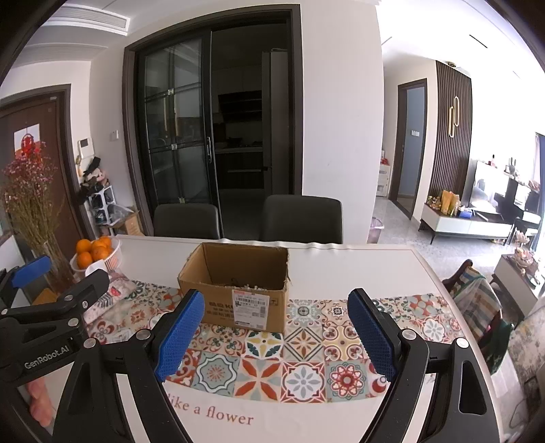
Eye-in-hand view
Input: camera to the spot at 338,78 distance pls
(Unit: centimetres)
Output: 112.7 centimetres
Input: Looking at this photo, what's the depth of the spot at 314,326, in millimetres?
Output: 480 millimetres
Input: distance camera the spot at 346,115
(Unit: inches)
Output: 49.8 inches
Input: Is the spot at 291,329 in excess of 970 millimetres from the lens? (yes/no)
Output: no
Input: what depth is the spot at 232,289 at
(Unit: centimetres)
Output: 39.8 centimetres
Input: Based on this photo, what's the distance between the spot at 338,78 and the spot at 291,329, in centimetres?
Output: 153.4 centimetres
